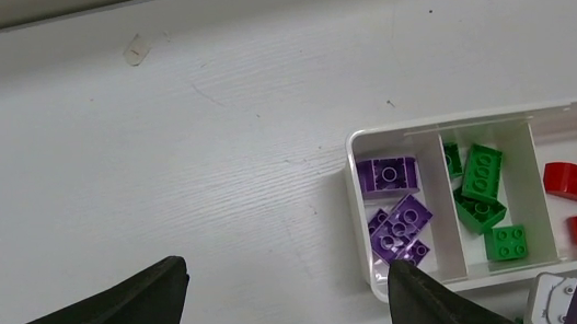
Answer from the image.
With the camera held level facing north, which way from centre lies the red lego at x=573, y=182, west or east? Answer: East
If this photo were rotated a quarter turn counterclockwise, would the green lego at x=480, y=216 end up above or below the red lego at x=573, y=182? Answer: Below
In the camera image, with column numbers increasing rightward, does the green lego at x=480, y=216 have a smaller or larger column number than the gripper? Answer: Larger
